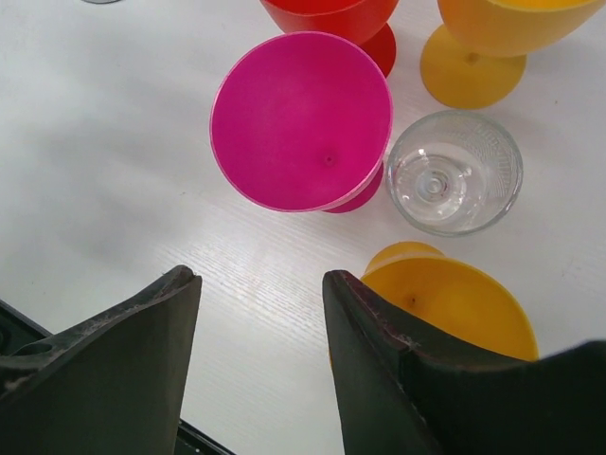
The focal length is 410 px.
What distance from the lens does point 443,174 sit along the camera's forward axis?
24.0 cm

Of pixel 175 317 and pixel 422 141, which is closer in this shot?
pixel 175 317

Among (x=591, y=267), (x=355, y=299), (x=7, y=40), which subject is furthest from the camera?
(x=7, y=40)

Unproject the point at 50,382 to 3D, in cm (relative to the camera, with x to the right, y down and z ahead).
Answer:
(-3.1, 1.9, 4.7)

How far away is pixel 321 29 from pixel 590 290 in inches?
10.80

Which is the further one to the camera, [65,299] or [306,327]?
[65,299]

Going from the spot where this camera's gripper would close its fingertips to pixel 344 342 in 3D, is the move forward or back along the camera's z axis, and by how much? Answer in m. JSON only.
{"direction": "back", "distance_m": 0.033}

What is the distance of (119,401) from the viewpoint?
2.76 inches

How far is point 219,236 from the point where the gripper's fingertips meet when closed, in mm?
229

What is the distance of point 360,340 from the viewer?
9.7cm

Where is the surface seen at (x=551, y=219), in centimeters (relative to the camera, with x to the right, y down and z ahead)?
(18.5, -0.6, 32.0)

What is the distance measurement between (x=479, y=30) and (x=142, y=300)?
0.194 m

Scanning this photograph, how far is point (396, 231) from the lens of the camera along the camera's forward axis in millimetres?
342

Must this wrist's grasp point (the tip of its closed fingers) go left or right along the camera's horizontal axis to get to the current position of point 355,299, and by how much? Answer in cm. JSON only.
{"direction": "right", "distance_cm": 2.9}

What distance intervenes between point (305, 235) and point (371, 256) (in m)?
0.058

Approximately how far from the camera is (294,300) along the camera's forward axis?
358mm

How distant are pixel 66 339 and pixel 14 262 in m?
0.428

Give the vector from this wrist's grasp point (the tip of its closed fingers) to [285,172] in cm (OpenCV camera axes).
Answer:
(0.5, -5.1, 10.0)

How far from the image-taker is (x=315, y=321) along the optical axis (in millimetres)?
355

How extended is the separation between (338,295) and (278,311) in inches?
9.65

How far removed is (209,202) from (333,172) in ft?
0.441

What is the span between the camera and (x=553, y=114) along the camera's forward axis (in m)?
0.318

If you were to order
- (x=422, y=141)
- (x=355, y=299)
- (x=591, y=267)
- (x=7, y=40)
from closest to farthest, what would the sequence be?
(x=355, y=299) < (x=422, y=141) < (x=591, y=267) < (x=7, y=40)

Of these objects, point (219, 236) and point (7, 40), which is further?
point (7, 40)

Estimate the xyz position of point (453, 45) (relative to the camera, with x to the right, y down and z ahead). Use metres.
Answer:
(0.116, -0.141, 0.325)

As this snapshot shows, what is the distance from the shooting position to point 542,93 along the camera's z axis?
31.9 centimetres

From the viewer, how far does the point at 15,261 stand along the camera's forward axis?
41.2 centimetres
